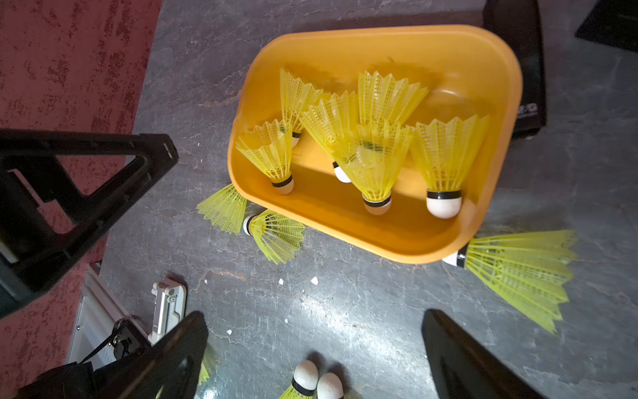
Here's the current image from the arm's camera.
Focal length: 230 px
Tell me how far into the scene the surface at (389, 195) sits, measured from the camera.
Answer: about 213 mm
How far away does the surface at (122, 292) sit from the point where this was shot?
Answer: about 460 mm
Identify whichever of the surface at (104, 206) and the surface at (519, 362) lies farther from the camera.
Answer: the surface at (519, 362)
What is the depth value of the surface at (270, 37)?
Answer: about 327 mm
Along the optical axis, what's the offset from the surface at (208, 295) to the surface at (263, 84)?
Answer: about -87 mm
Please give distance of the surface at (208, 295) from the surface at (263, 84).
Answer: about 294 mm
